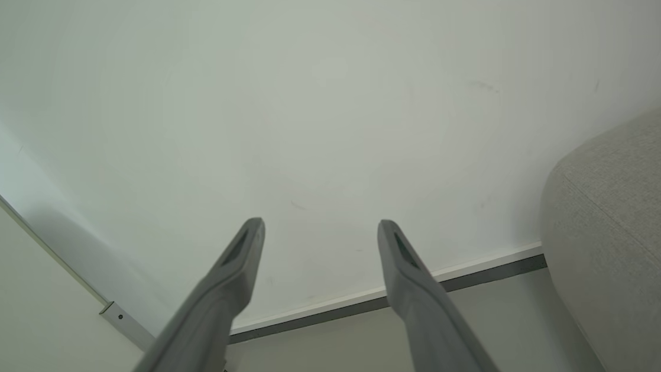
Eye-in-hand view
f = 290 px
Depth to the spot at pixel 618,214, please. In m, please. 0.280 m.
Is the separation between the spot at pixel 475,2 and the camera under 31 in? Yep.
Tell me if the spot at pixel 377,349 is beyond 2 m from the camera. Nope.
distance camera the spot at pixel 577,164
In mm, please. 368 mm.
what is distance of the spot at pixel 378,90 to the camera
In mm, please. 525 mm.
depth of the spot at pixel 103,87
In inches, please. 23.9 in.
